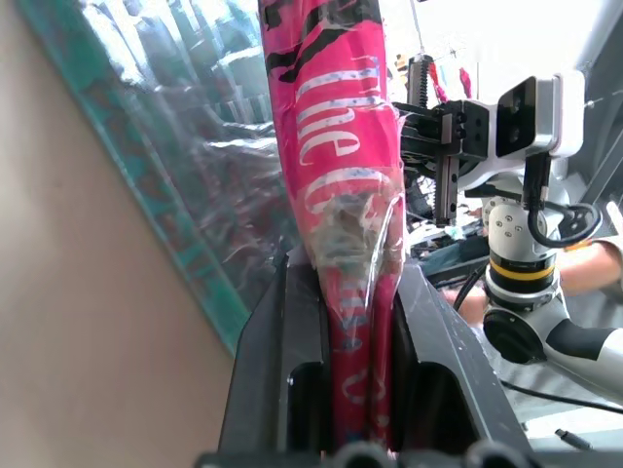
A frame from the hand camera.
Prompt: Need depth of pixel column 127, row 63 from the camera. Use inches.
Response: Approximately 5.6 inches.

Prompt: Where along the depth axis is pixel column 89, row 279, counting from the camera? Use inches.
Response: Roughly 4.9 inches from the viewpoint.

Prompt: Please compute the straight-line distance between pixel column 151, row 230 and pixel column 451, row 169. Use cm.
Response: About 18.0 centimeters apart.

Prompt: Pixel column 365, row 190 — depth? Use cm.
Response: 6.4 centimeters from the camera.

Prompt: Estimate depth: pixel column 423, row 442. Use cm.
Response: Its depth is about 6.2 centimeters.

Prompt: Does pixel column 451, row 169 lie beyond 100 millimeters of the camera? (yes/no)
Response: Yes.

